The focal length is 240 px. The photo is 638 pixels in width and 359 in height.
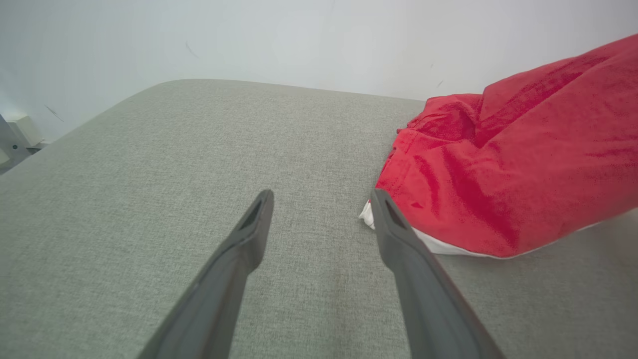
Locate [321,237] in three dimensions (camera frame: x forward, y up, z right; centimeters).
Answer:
(19.0, -3.7, 0.3)

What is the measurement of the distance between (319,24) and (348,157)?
40.5 cm

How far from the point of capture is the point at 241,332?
146 mm

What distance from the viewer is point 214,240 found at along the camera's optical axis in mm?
185

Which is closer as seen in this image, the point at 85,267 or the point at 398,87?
the point at 85,267

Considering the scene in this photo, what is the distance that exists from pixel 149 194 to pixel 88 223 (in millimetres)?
48

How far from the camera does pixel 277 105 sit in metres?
0.350

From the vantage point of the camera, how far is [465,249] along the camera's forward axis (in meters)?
0.178

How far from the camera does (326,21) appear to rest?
505 millimetres

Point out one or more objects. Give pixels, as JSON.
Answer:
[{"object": "garment", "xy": [498, 189]}]

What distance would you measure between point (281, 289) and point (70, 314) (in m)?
0.135

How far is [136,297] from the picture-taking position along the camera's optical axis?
0.156 metres

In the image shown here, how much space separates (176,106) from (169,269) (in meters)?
0.261

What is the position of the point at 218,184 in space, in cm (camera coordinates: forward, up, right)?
(22.3, 0.5, -9.1)

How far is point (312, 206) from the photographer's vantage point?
210 mm

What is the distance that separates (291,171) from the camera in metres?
0.238

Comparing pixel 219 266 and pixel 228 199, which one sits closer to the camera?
pixel 219 266

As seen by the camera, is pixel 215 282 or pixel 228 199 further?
pixel 228 199
